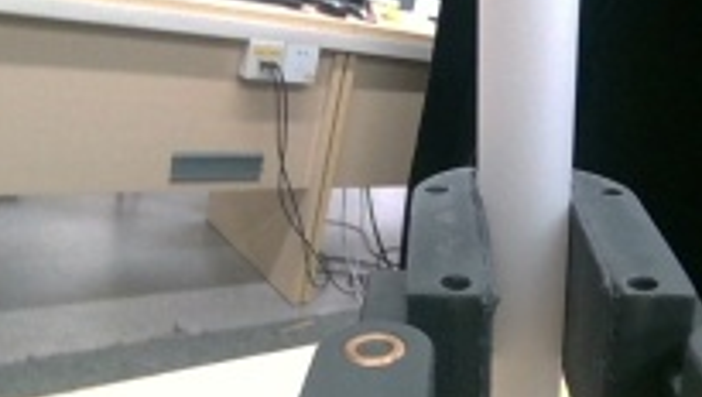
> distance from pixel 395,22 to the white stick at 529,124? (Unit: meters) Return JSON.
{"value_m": 1.94}
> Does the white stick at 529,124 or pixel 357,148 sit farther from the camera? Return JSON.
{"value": "pixel 357,148"}
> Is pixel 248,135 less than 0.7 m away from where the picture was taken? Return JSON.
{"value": false}
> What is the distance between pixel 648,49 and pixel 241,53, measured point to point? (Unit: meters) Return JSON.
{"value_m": 0.86}
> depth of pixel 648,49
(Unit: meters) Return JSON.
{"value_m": 1.45}
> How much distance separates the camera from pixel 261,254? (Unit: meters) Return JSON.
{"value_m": 2.11}
